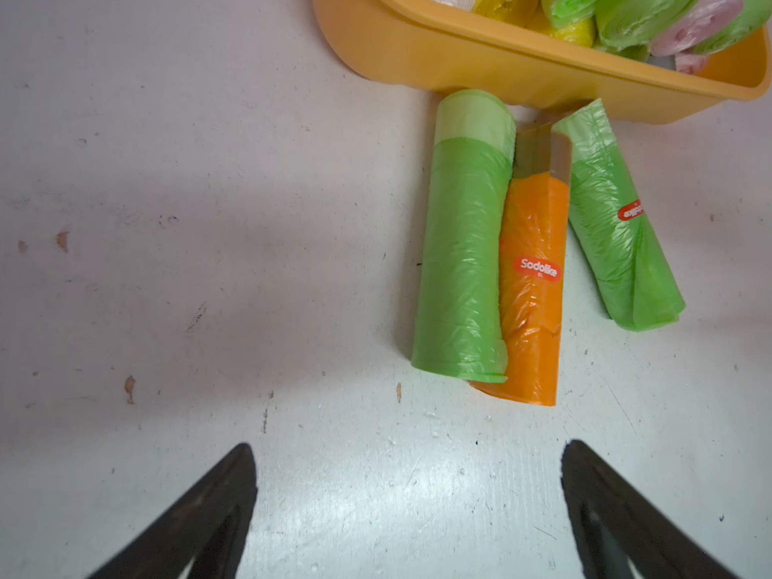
Would the right arm have the shorter reach to the bright green roll at (645, 4), if arms stood at the photo's left and right edges? -> yes
A scan reads the image's pixels row by row starting from the bottom. Which does it reach first, the bright green roll at (645, 4) or the green trash bag roll at (459, 342)? -> the green trash bag roll
Would a robot that believes the bright green roll at (645, 4) is further left than the green trash bag roll at (459, 342) in this view be mistaken? -> yes
